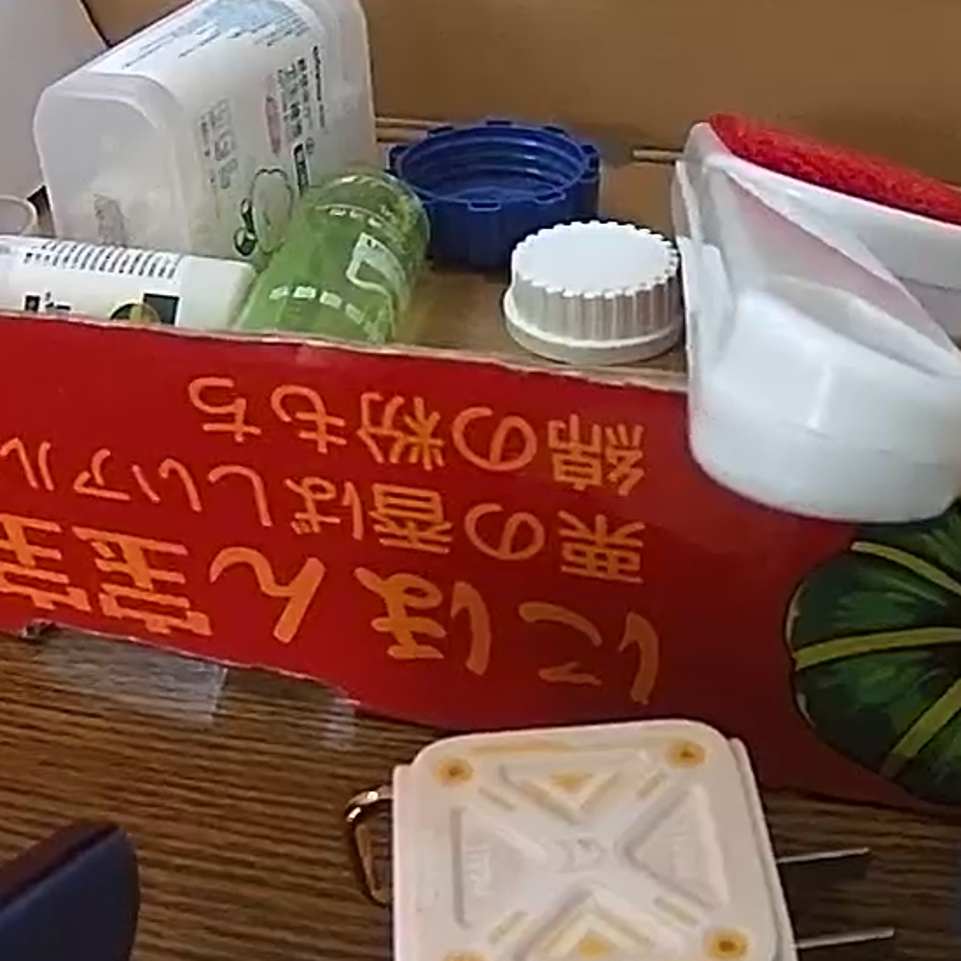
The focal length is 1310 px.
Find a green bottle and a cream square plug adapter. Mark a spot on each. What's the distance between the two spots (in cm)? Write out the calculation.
Green bottle: at (341, 255), depth ≈ 25.0 cm
Cream square plug adapter: at (591, 923), depth ≈ 13.3 cm
Gap in the image plane ≈ 10.4 cm
Depth gap = 25.0 - 13.3 = 11.7 cm
Total distance = √(gap in the image plane² + depth gap²) = √(10.4² + 11.7²) = 15.7 cm
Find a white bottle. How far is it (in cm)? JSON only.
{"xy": [210, 124], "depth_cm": 26.1}
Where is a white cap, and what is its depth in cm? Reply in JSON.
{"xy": [591, 290], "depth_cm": 27.0}
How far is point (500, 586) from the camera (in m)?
0.17
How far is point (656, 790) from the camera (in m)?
0.15
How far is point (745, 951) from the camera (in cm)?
12.9
